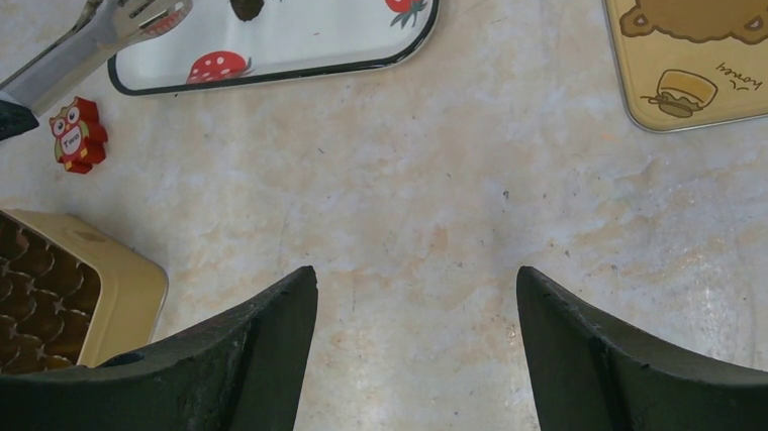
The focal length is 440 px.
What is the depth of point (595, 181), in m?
0.282
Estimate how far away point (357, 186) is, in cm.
34.3
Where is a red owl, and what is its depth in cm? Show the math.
Position in the image: (79, 131)
Edges: (73, 101), (85, 173)
Size in the image = sqrt((85 - 73)^2 + (173 - 101)^2) = 73 px
Actual size ≈ 7.4 cm
Distance from the camera = focal length * actual size / size in the image = 440 * 7.4 / 73 = 44.6 cm
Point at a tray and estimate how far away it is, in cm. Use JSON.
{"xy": [736, 38], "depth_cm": 25.2}
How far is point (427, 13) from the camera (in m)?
0.318
